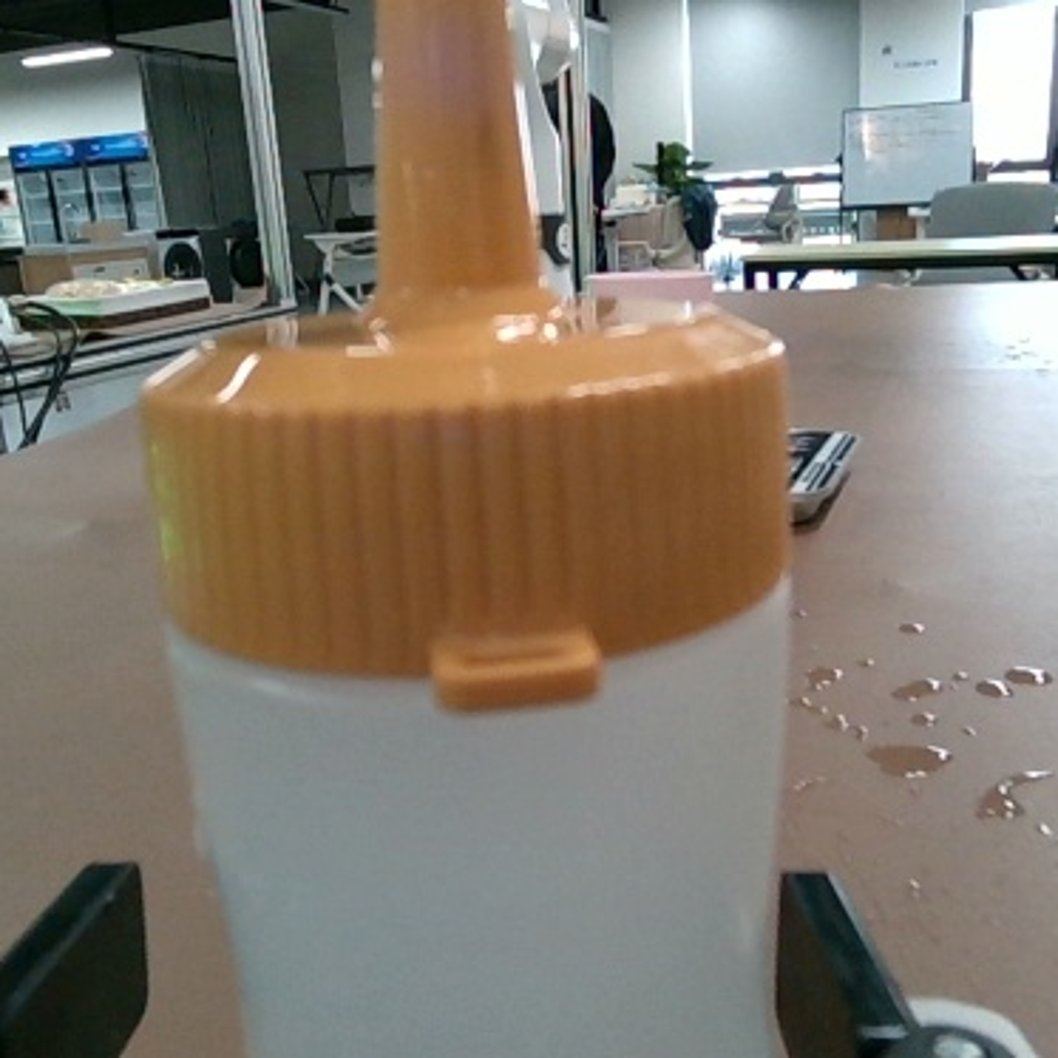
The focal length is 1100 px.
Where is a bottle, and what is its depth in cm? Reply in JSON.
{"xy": [475, 517], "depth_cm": 9.0}
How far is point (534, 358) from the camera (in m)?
0.093
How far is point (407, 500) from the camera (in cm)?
9.0
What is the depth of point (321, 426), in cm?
9.0
